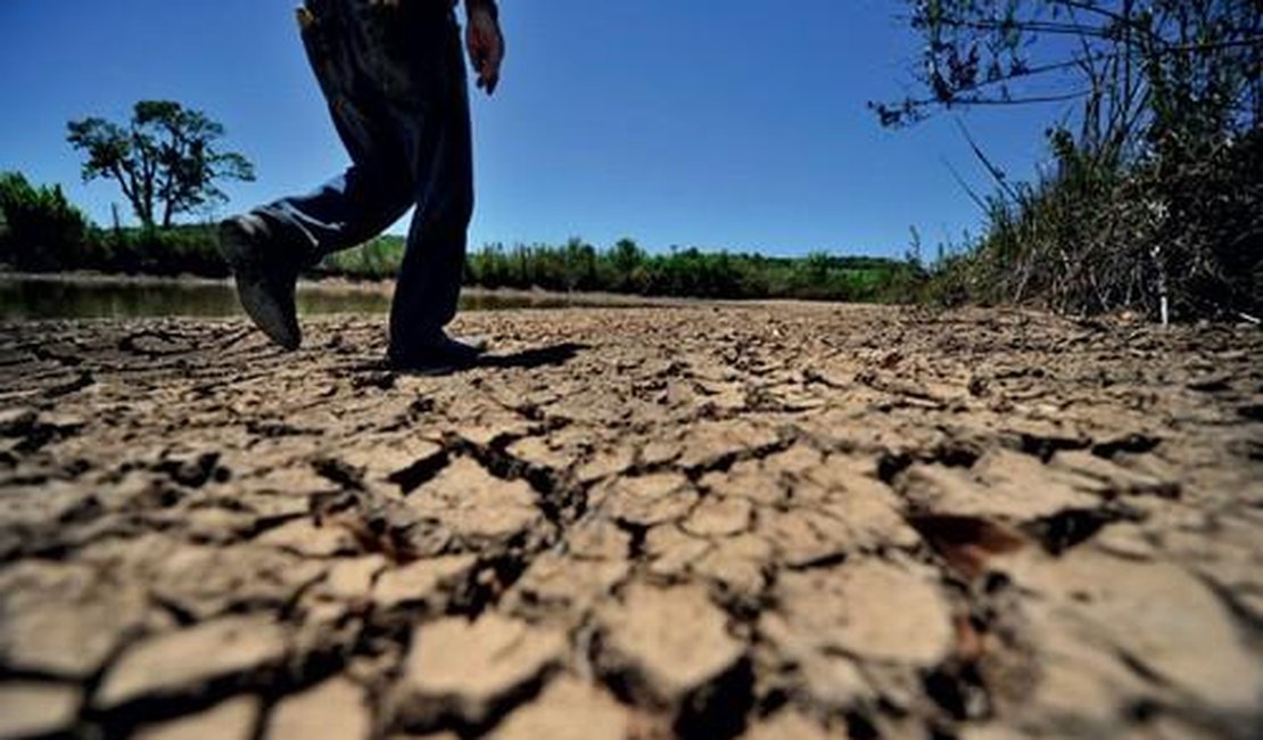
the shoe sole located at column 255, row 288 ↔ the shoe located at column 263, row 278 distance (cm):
3.5
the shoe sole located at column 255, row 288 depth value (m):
1.842
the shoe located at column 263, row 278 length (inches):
12.5
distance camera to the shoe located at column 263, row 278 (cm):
182.7
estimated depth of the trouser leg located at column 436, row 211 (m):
1.818
